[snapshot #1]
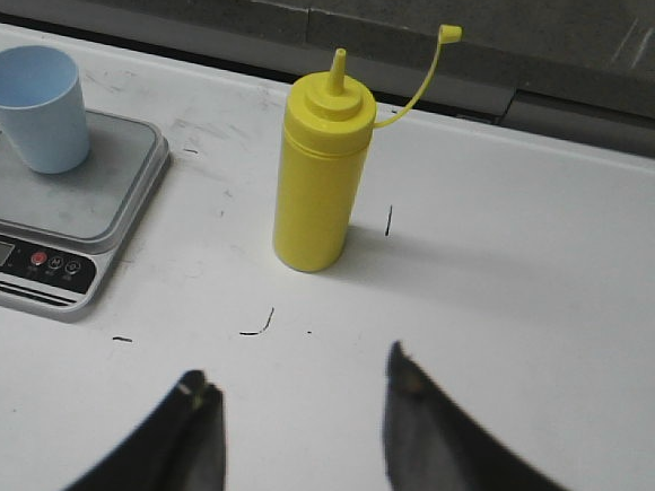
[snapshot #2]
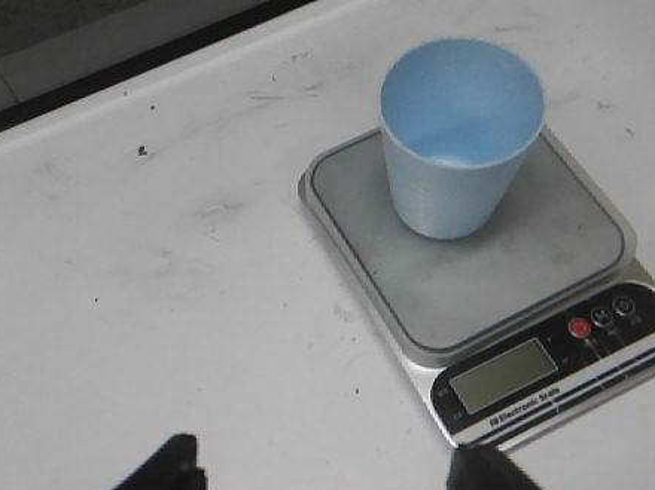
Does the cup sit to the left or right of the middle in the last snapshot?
right
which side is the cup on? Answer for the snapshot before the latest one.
left
